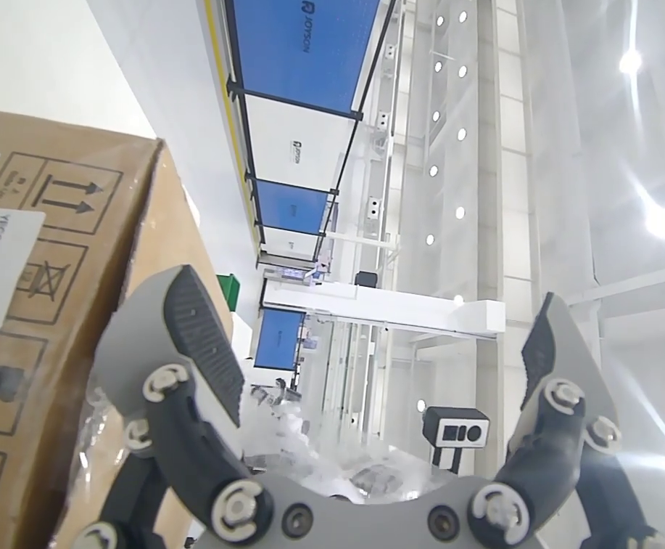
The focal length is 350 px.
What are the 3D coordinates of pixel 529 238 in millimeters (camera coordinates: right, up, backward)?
(2957, 544, -4943)

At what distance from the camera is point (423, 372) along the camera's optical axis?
6.569 metres

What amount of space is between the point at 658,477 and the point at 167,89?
212.99 inches

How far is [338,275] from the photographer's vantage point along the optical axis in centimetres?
682.7

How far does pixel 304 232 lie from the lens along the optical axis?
5.224 meters

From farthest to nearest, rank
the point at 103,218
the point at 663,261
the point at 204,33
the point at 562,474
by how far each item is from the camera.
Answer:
the point at 663,261 → the point at 204,33 → the point at 103,218 → the point at 562,474

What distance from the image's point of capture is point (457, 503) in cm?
5.8

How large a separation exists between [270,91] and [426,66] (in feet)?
18.931

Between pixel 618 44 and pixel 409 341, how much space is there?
5.550m

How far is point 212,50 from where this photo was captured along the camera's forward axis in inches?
97.26

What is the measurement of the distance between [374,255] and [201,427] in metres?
7.070

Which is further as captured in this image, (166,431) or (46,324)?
(46,324)

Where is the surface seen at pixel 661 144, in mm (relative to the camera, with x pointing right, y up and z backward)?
(3544, 1422, -3253)

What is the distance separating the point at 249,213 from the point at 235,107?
1.664m

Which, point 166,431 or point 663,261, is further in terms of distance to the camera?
point 663,261

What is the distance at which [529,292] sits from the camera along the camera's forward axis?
4.819m

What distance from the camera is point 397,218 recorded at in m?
7.050

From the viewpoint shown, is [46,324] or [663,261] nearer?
[46,324]

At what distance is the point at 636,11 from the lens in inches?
136.78

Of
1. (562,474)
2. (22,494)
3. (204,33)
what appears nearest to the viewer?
(562,474)

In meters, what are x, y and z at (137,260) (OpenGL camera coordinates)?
(-0.082, 0.006, -0.152)

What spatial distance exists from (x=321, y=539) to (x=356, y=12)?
2.757m

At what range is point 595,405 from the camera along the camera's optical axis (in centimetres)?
7.4
